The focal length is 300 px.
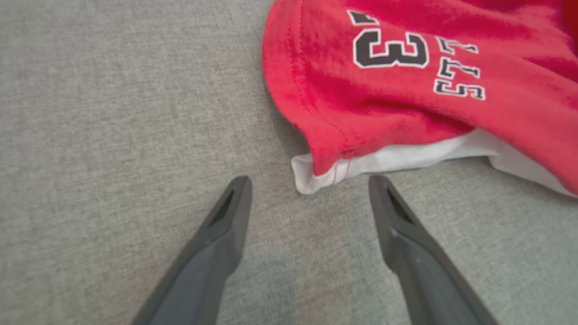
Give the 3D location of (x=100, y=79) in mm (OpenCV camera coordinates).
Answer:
(-75, -33, 123)

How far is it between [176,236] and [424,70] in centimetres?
11.9

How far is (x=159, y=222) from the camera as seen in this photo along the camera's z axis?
105 millimetres

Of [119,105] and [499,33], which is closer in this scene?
[119,105]

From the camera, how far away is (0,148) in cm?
10.5

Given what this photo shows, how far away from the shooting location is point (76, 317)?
90 mm

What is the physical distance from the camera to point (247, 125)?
127 mm

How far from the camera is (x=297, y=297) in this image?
0.343 ft

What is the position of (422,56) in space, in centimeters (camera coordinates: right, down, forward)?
(5.9, -4.7, 12.6)

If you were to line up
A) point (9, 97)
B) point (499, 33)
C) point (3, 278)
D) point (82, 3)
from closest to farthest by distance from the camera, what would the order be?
point (3, 278), point (9, 97), point (82, 3), point (499, 33)

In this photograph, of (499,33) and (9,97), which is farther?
(499,33)

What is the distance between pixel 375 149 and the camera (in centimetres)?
11.8

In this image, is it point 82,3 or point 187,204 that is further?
point 82,3

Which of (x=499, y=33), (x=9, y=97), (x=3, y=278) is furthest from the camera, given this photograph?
(x=499, y=33)

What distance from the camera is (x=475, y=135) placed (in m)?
0.13

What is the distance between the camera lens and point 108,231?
0.330ft

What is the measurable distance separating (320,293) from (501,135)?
103mm

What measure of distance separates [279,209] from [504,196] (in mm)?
119

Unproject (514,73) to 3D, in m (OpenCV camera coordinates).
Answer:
(0.117, -0.047, 0.140)

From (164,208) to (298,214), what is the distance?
0.05 meters

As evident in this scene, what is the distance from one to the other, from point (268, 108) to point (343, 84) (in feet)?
0.11

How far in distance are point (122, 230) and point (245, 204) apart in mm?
43

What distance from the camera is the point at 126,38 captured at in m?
0.13
